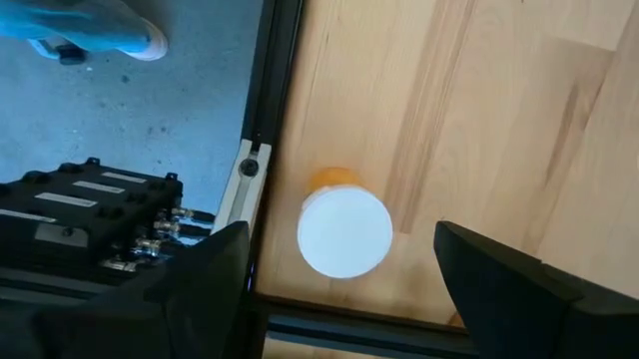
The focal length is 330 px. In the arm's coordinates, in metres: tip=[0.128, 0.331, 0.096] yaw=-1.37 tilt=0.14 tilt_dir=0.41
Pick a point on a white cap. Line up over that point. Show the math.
White cap: at (344, 225)
Spot straight below the gripper: (345, 200)
Offset right in the image ≈ 0.000 m
Offset up in the image ≈ -0.011 m
Image right, in the arm's axes = (cos(yaw), sin(yaw)) = (cos(-1.37), sin(-1.37)) = (0.199, -0.980)
Image up, in the arm's axes = (-sin(yaw), cos(yaw)) = (0.980, 0.199)
Move = offset right × image right + offset up × image up = 0.000 × (0.199, -0.980) + (-0.011) × (0.980, 0.199) = (-0.011, -0.002) m
Goal = tip + move = (0.128, 0.331) + (-0.011, -0.002) = (0.117, 0.329) m
Length of the move = √((-0.011)² + (-0.002)²) = 0.011 m
Lined up before the move (within 0.02 m)? 0.011 < 0.02, so yes
